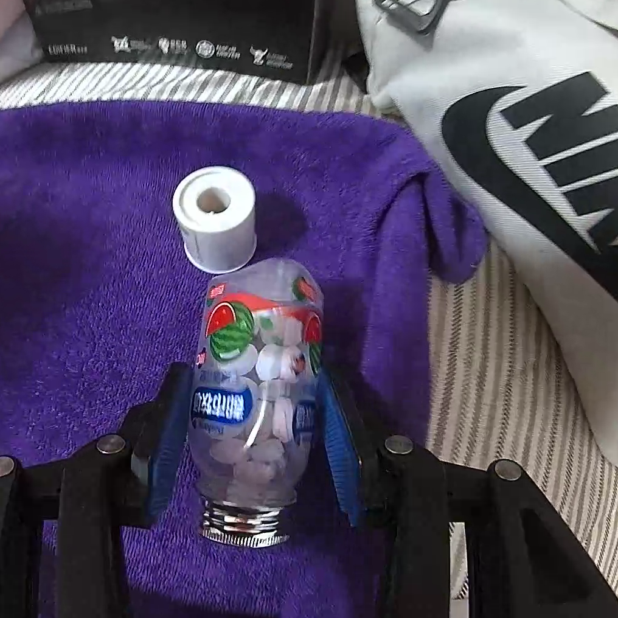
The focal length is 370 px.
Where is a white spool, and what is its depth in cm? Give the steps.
Position in the image: (215, 197)
Opposite edges: (177, 221), (254, 219)
Apparent size = √((254 - 177)² + (221 - 219)²) = 77 px
Actual size ≈ 2.6 cm
Distance from the camera = focal length · actual size / apparent size = 370 · 2.6 / 77 = 12.5 cm
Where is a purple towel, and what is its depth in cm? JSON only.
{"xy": [22, 351], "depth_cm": 13.3}
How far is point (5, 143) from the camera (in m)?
0.16
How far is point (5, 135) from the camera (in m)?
0.16
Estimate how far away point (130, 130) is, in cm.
15.2
